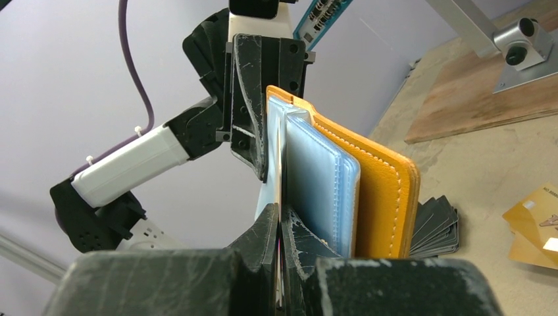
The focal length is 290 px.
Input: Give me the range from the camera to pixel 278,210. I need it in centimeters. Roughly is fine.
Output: It's 13 centimeters away.
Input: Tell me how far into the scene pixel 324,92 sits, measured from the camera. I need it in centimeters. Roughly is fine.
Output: 85 centimeters from the camera.
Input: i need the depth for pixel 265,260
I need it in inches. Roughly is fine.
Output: Estimated at 3 inches.
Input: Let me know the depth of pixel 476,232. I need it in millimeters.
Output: Roughly 345 millimeters from the viewpoint.
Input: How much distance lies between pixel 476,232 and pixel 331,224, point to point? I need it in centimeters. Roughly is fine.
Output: Somewhere around 34 centimeters.
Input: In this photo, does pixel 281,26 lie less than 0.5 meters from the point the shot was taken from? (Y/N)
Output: Y.
